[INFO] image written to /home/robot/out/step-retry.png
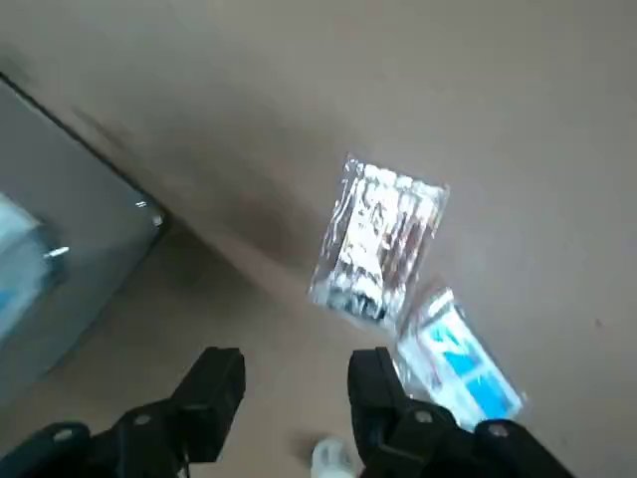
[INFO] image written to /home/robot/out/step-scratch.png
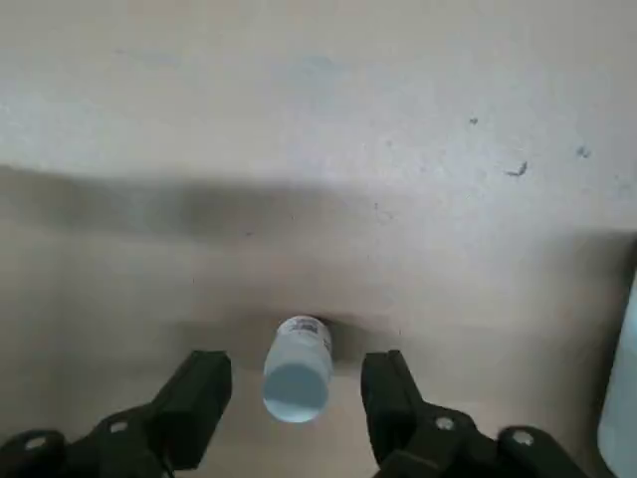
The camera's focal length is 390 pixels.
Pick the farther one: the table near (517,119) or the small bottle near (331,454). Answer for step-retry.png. The small bottle.
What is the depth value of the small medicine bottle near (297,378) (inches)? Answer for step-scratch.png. About 6.2 inches.
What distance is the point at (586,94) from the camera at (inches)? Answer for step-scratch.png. About 7.9 inches.
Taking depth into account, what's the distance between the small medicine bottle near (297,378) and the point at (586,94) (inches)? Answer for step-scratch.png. About 8.1 inches.
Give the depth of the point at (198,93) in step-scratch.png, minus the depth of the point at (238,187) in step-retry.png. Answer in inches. -2.4 inches.
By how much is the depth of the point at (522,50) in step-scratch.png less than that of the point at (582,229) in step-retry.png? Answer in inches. 2.8 inches.
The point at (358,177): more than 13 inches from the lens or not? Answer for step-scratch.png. Nope.
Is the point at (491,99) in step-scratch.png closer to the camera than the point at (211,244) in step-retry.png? Yep.
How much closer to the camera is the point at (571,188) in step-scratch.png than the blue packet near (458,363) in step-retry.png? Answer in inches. 3.1 inches.
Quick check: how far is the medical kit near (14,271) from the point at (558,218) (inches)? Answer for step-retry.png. About 12.3 inches.
